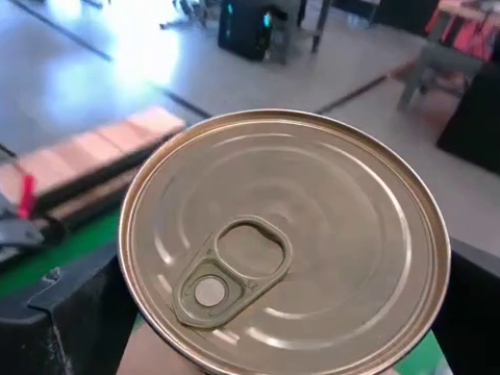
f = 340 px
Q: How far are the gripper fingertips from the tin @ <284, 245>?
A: 2.1cm
